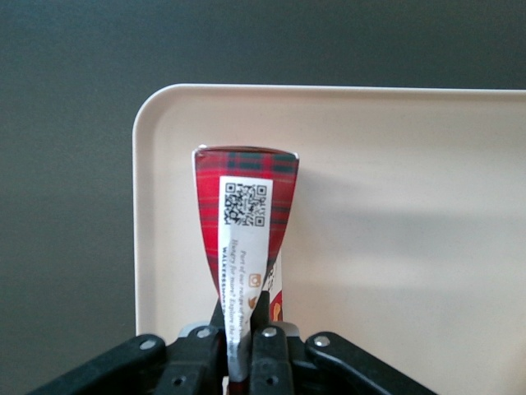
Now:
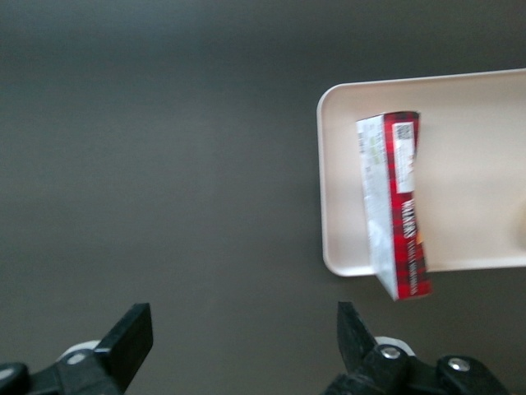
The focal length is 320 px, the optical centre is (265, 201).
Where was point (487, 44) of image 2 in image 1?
[464, 40]
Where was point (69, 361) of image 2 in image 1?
on the gripper
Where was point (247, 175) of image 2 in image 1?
[2, 245]
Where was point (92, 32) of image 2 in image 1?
out of view
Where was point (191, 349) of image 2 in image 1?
out of view
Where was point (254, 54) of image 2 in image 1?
[26, 13]
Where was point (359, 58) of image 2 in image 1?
[228, 40]
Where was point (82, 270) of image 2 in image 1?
out of view
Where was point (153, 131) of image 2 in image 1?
out of view
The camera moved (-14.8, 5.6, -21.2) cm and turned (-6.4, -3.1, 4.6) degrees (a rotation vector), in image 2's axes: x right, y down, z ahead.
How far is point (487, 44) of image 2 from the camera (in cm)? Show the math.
Match in image 1: (464, 40)
Lens distortion: small
Without the rotation = (464, 40) rotated by (6.4, 3.1, -4.6) degrees = (488, -33)
Disparity in y = -33 − 44 = -77 px
Pixels from centre = -33 − 201 = -234 px
Depth = (focal length × move down − pixels from centre × move ahead) ÷ disparity = (320 × 5.6 − (-234) × (-21.2)) ÷ (-77) = (1792 − 4960.8) ÷ (-77) = -3168.8 ÷ (-77) = 41.2 cm
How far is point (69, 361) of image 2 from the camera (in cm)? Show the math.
Match in image 1: it moves with the camera, so can't triangulate
Estimated depth ≈ 10.1 cm
